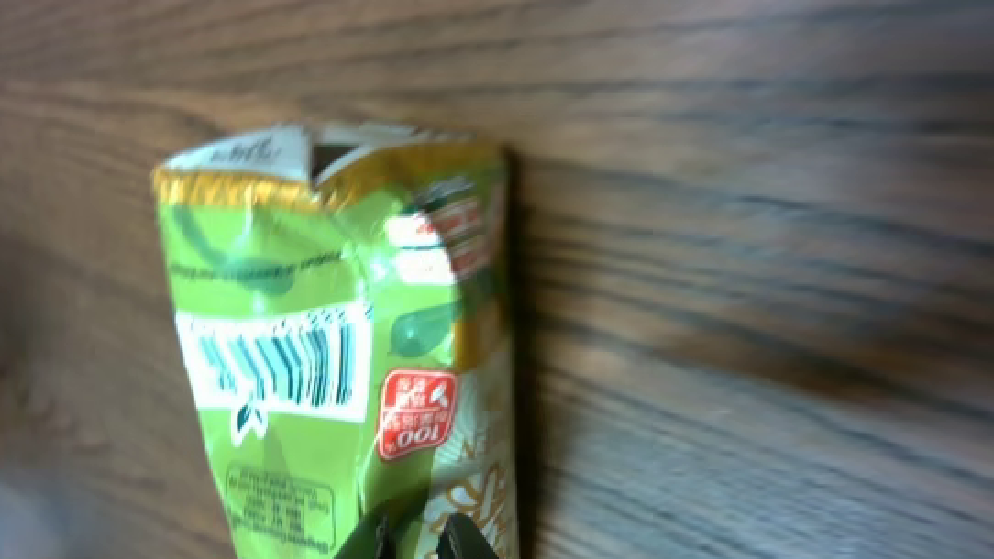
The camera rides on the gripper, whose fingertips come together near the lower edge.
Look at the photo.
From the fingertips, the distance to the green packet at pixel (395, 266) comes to 44 mm.
